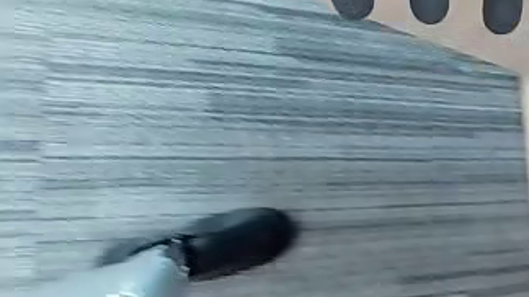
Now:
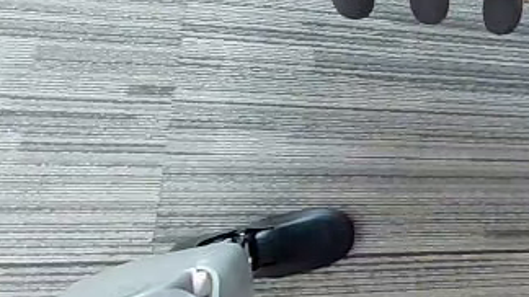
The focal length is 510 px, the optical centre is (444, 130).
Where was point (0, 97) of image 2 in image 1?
out of view
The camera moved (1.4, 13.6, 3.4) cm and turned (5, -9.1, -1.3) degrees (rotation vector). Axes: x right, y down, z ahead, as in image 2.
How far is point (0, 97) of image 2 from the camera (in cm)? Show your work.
Match in image 1: out of view, so can't triangulate
Estimated depth ≈ 50.9 cm
